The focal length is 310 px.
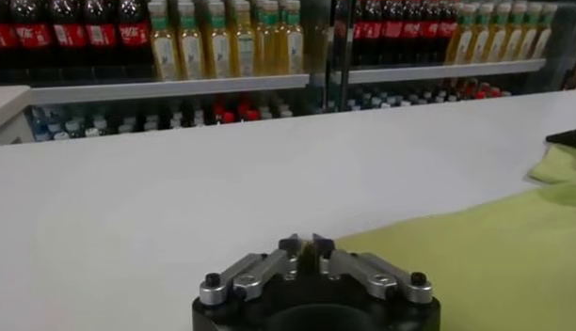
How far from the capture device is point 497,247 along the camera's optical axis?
0.230 metres

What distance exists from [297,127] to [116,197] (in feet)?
0.751

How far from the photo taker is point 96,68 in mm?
789

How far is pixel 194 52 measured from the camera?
83.4 centimetres

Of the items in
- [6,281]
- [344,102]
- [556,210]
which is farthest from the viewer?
[344,102]

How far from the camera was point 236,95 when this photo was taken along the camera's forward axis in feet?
3.430

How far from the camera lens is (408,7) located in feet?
3.210

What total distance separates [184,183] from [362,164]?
0.183m

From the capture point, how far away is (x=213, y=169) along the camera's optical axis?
0.314 m

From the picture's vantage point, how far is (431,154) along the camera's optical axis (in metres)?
0.358

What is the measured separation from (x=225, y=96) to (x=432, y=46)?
721 mm

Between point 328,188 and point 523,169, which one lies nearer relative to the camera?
point 328,188

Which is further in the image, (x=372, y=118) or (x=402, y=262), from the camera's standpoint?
(x=372, y=118)

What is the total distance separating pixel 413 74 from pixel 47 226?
3.535ft

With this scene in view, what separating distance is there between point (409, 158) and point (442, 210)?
0.299 feet

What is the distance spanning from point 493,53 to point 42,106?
5.050 feet

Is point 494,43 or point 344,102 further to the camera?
point 494,43

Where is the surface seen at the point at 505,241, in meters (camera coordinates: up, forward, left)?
(-0.058, 0.236, -0.167)

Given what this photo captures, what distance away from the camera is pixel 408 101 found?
1.245 m

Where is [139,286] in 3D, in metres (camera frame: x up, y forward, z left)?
(-0.076, 0.192, 0.093)

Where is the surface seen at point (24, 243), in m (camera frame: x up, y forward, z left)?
(-0.056, 0.220, 0.190)

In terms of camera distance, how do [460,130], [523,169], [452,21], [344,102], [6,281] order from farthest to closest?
[452,21] → [344,102] → [460,130] → [523,169] → [6,281]

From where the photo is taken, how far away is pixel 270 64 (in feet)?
3.025
